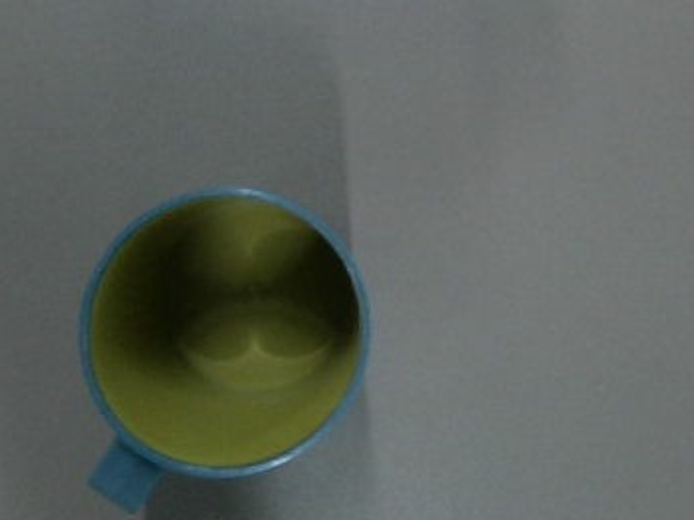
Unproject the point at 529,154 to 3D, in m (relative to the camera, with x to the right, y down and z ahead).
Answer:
(0.071, -0.041, 0.357)

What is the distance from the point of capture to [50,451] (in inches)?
14.28

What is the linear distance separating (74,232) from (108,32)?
78 mm

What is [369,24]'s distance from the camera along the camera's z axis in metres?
0.354

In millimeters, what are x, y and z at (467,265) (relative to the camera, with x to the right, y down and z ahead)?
(47, 2, 360)

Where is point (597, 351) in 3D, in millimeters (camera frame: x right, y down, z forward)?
(98, 36, 363)

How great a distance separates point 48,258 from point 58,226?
0.51 inches

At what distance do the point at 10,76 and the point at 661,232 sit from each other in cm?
25.9

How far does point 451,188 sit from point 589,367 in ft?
0.291

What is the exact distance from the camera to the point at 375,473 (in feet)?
1.197

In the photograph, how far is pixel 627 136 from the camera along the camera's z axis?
357 mm

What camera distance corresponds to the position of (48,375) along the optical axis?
361 millimetres

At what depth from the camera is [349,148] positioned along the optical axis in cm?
35.7

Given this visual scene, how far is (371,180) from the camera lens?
1.173 feet

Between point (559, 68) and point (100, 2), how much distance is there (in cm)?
18.0

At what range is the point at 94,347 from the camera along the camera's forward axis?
0.273 meters

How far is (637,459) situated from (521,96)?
15.0 cm

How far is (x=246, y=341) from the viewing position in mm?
361
